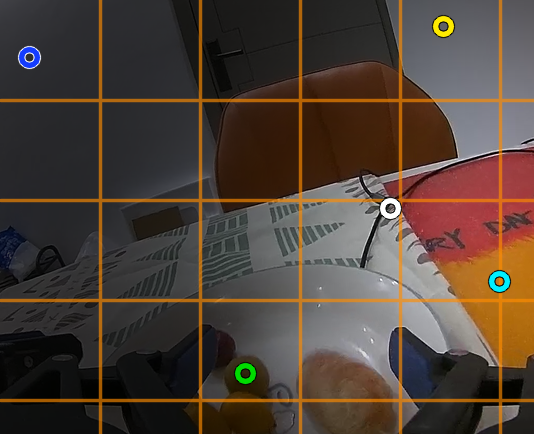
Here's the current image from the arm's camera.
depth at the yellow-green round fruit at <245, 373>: 0.197 m
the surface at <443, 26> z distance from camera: 1.068 m
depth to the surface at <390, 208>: 0.379 m
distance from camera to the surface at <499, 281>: 0.240 m
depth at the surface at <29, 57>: 1.517 m
